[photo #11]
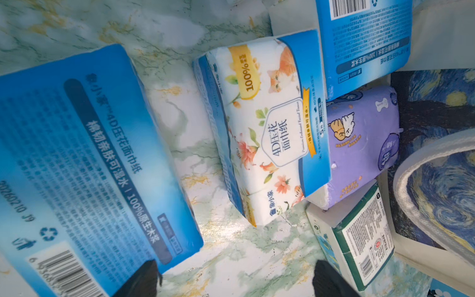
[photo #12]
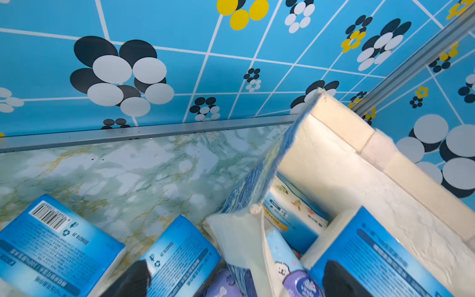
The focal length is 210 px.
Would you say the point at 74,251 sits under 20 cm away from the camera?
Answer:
Nope
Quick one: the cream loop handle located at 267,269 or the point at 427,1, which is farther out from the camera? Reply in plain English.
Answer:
It would be the point at 427,1.
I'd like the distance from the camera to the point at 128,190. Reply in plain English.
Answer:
Estimated at 38.0 cm.
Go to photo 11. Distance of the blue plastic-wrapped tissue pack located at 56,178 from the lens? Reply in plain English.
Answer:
Estimated at 10.8 cm.
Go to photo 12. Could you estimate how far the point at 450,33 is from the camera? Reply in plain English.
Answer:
54.5 cm or so.
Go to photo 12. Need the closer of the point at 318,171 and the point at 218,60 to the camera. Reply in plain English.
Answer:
Going with the point at 318,171.
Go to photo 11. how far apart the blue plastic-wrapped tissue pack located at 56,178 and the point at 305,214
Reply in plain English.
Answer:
Around 28.6 cm.
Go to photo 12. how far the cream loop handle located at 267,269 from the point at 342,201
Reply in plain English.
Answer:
I'd say 16.9 cm.
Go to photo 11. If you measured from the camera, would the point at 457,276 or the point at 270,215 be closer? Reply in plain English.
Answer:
The point at 270,215, it seems.
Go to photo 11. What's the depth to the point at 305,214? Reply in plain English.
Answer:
About 30.6 cm from the camera.
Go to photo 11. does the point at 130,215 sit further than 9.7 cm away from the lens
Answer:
Yep
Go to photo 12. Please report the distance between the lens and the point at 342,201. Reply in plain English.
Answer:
The camera is 28.6 cm from the point at 342,201.
